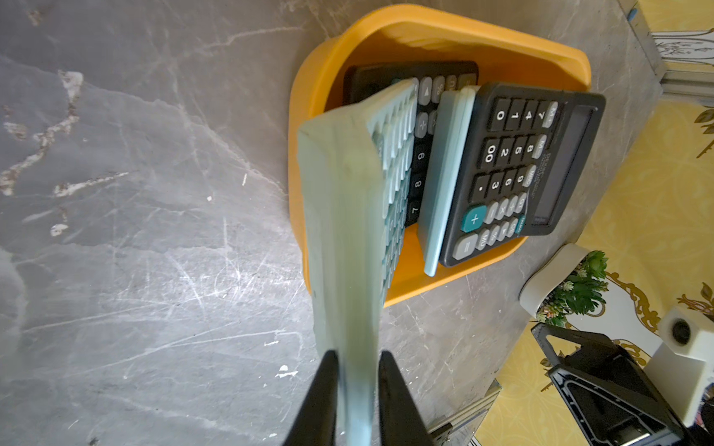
Seen from the camera, point (57, 328) lies at a depth of 6.2in.
Seen from the camera, point (591, 417) lies at a depth of 10.2in.
Seen from the camera, point (155, 272) lies at a depth of 6.7in.
Seen from the camera, point (624, 408) lies at a depth of 9.5in.
Seen from the camera, point (188, 120) lies at a depth of 5.7in.
Seen from the camera, point (156, 262) lies at a depth of 6.6in.
In this image, the depth of point (265, 241) is roughly 7.9in.
The real-world distance between point (156, 262) and point (591, 417) is approximately 14.7in.
